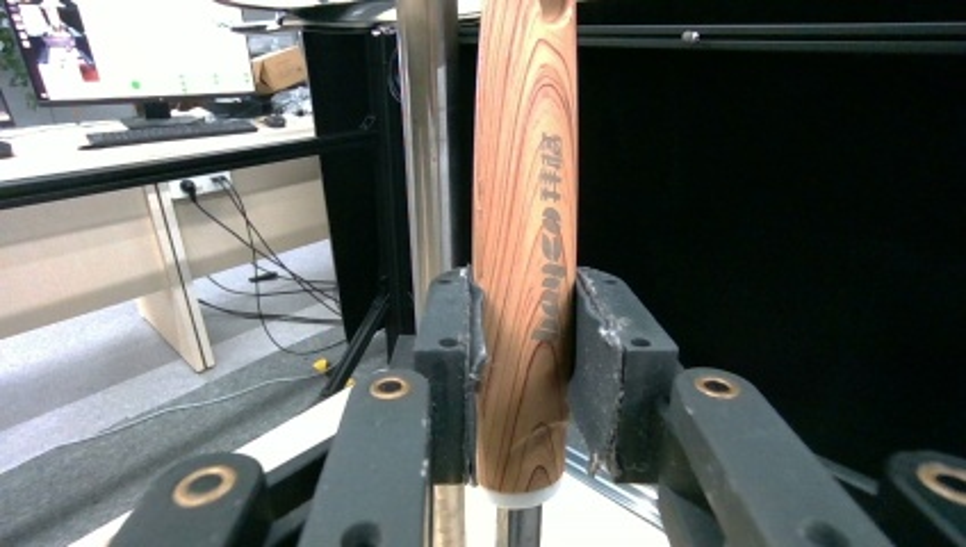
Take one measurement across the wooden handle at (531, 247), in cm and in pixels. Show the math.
Actual size: about 2.1 cm
Edge pixels: (475, 247), (575, 247)
Size in the image = 575 - 475 = 100 px
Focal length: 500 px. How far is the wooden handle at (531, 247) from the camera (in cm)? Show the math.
Distance = focal length * actual size / size in the image = 500 * 2.1 / 100 = 10.5 cm
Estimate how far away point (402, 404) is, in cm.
6.7
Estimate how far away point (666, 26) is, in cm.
86.6
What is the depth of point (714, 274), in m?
0.98
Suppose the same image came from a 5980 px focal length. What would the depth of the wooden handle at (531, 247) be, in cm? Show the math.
Distance = focal length * actual size / size in the image = 5980 * 2.1 / 100 = 125.6 cm
